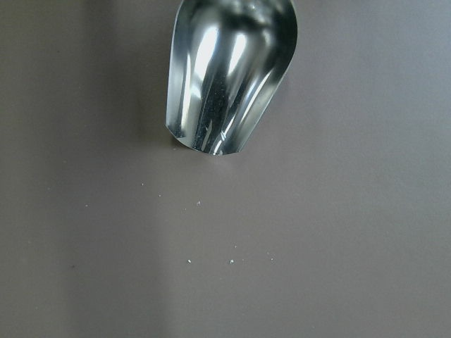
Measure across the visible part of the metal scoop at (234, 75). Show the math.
Actual span: about 9.1 cm
Edges: (170, 70), (281, 80)
Apparent span = sqrt((281 - 170)^2 + (80 - 70)^2) = 111 px
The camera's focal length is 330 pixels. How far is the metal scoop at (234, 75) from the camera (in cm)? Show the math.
Depth = focal length * actual span / apparent span = 330 * 9.1 / 111 = 27.1 cm
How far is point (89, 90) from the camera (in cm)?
28.9
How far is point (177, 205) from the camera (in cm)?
30.0
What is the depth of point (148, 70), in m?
0.291
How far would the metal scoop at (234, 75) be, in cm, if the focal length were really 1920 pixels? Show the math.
Depth = focal length * actual span / apparent span = 1920 * 9.1 / 111 = 157.4 cm
